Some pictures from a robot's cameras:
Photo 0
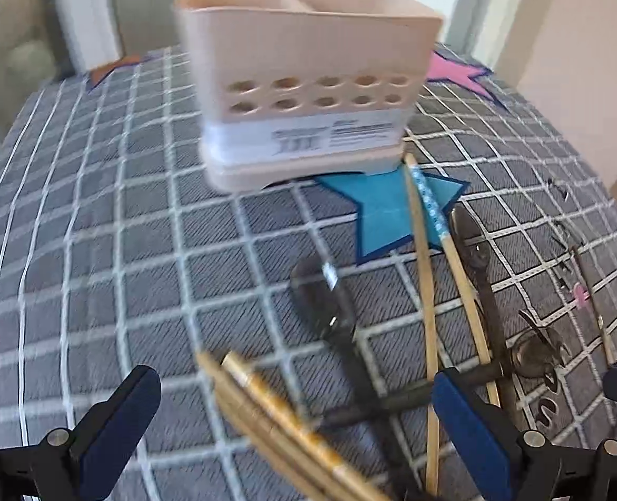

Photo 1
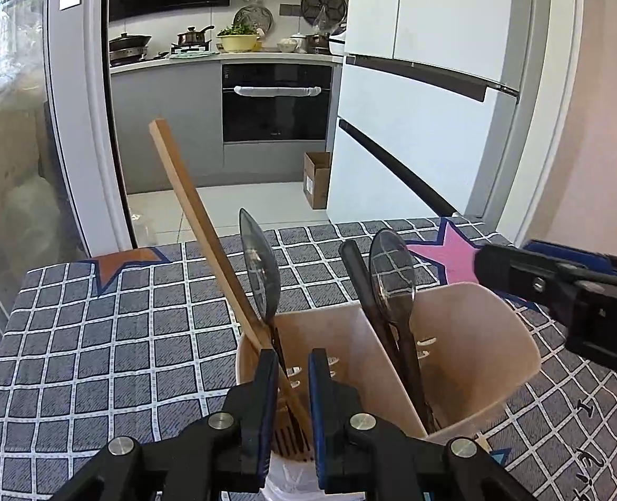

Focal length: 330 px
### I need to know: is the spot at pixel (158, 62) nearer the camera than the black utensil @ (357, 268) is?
no

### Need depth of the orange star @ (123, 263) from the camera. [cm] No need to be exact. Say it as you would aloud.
thirty-seven centimetres

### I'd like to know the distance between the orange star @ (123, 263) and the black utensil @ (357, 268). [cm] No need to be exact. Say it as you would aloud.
thirty-three centimetres

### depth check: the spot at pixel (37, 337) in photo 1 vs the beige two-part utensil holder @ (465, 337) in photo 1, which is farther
the spot at pixel (37, 337) in photo 1

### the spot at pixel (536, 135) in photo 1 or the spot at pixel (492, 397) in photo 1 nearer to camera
the spot at pixel (492, 397) in photo 1

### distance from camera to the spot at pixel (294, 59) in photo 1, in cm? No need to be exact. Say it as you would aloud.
one hundred fifty-three centimetres

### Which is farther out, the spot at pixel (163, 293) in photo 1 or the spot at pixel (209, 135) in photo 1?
the spot at pixel (209, 135) in photo 1

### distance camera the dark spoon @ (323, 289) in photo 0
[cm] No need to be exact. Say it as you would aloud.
thirty centimetres

